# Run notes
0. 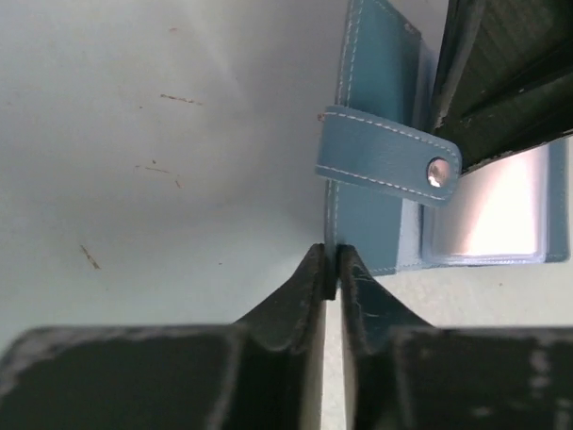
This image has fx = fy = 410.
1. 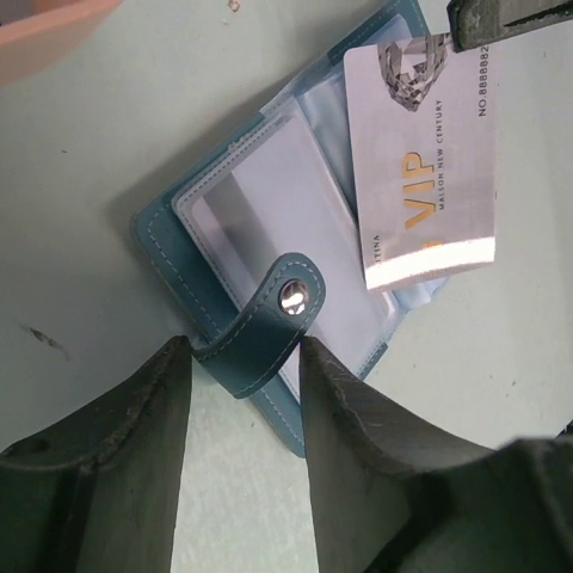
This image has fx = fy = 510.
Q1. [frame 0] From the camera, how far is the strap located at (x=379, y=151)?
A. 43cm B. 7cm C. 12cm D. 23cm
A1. C

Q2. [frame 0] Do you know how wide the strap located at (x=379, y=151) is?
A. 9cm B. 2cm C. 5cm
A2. B

